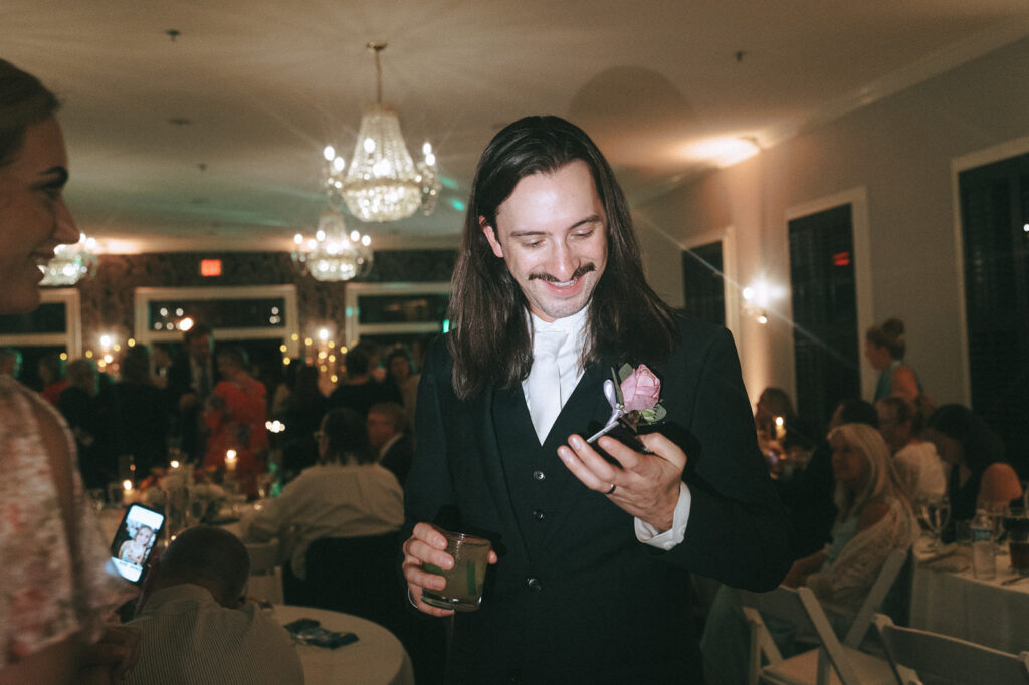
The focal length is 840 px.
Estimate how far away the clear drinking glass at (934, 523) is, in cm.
366.0
